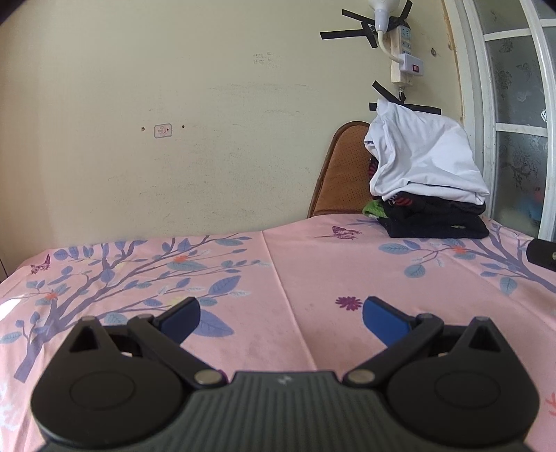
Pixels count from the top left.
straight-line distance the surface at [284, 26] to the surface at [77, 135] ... 47.0 centimetres.
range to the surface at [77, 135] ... 35.6 centimetres.
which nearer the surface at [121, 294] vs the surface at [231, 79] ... The surface at [121, 294].
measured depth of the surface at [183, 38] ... 35.6 centimetres.
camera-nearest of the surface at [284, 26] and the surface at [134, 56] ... The surface at [134, 56].
